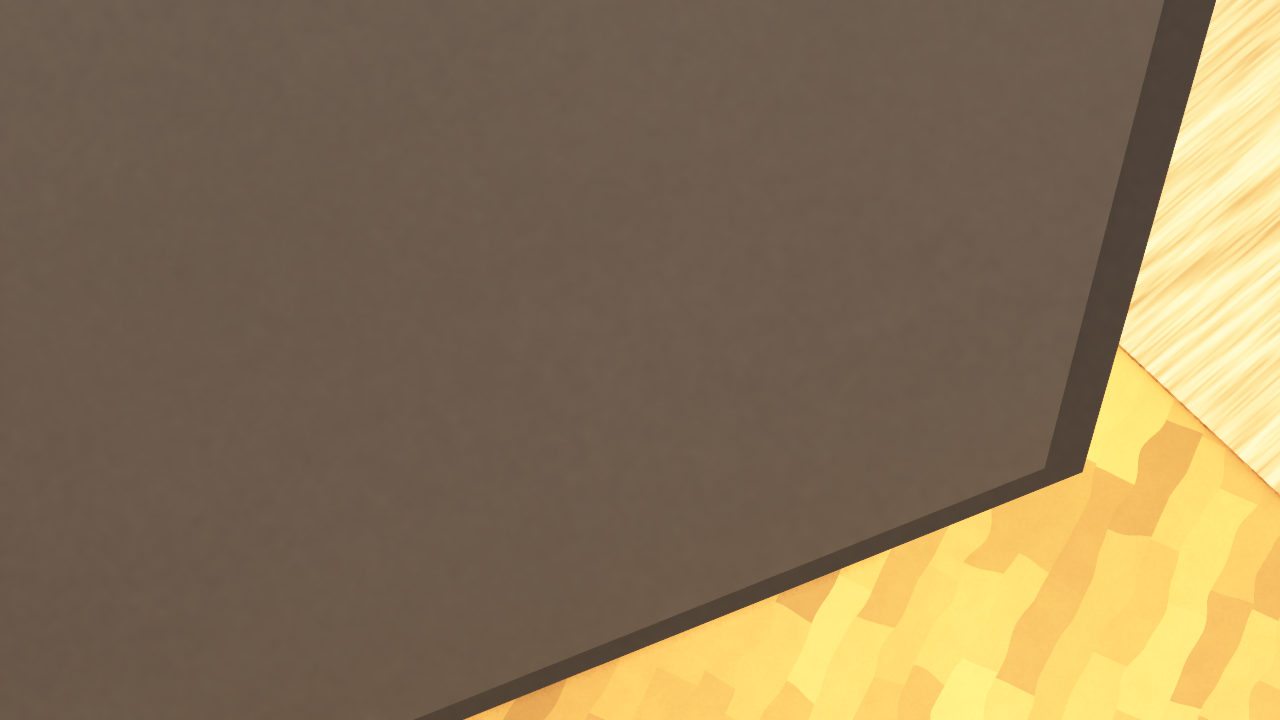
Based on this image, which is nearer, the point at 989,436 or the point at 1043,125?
the point at 1043,125

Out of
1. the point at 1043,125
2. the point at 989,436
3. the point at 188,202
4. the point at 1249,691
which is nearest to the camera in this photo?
the point at 188,202

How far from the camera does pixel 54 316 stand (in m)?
0.38

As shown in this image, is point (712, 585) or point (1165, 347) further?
point (1165, 347)

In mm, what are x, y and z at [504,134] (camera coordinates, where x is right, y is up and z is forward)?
(-16, 27, 385)

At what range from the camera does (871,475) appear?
0.53 metres

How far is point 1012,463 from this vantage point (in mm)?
555

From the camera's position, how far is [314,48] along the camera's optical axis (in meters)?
0.35

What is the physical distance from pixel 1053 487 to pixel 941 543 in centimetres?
2.8

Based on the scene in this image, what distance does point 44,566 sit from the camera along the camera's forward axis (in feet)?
1.43

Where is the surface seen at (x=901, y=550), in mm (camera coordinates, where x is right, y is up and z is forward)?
(55, -40, 683)

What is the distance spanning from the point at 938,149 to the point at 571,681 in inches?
10.23

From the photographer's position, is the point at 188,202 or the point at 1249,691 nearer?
the point at 188,202

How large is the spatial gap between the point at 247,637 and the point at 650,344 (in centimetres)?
8.2

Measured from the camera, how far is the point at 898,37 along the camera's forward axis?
0.40 meters

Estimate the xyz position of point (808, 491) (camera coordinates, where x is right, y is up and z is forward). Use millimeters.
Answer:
(28, -22, 528)

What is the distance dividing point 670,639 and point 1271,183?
0.564 feet

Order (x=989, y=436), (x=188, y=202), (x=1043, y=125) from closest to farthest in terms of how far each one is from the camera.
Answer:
(x=188, y=202) < (x=1043, y=125) < (x=989, y=436)

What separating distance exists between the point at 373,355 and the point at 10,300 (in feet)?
0.21

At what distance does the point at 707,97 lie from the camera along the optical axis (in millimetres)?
397

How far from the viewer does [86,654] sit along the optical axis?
467 millimetres

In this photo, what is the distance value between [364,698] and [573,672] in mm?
46

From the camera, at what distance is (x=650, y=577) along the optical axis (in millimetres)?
533
